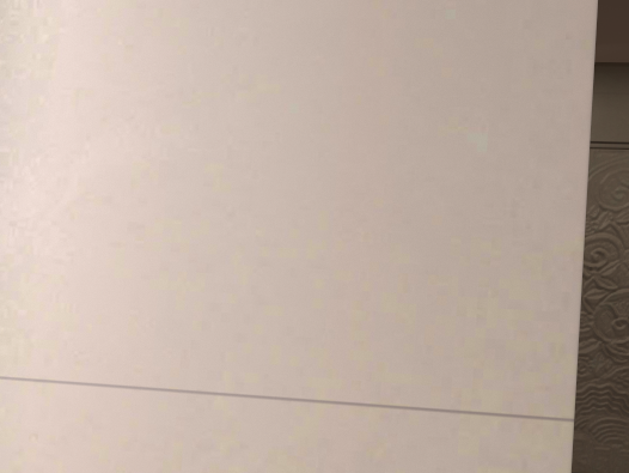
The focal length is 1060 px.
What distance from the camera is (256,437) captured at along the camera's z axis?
623 millimetres

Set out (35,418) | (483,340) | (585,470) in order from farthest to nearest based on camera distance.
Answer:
(585,470) > (35,418) > (483,340)

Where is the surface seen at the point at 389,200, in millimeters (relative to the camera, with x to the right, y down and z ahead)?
(44, -21, 629)

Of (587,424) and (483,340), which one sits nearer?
(483,340)

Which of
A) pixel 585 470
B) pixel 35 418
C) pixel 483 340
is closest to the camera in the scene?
pixel 483 340

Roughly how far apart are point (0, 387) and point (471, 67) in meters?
0.35

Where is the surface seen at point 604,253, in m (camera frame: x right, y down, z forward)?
(1.15, 0.07, 4.21)

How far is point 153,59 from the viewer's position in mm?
671

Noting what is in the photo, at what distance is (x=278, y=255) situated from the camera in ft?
2.09

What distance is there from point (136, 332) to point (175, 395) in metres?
0.05

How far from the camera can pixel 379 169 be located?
0.63 meters

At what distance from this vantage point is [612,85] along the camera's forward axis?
14.1ft

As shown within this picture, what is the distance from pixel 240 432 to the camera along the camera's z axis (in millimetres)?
625

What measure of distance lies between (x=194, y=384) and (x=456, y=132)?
0.22 metres

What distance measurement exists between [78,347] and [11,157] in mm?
130

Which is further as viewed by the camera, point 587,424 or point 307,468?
point 587,424

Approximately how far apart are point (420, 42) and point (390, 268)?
0.14 m

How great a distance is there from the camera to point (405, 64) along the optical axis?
0.64 metres

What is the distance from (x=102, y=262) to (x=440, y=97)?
0.75 ft

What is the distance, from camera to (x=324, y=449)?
61 cm

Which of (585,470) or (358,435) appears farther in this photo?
(585,470)

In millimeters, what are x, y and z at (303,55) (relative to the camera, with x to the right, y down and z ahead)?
(-7, -109, 653)

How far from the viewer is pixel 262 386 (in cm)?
63
